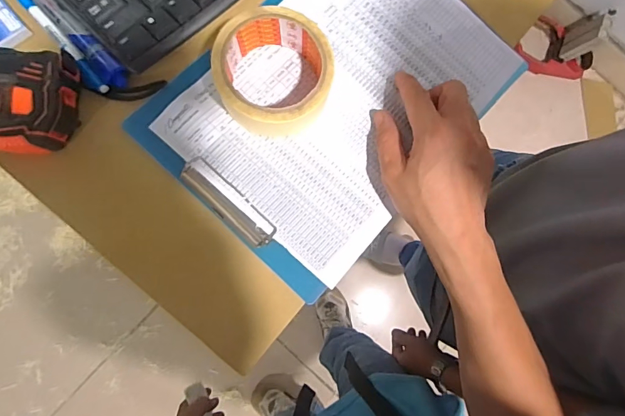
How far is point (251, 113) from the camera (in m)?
0.329
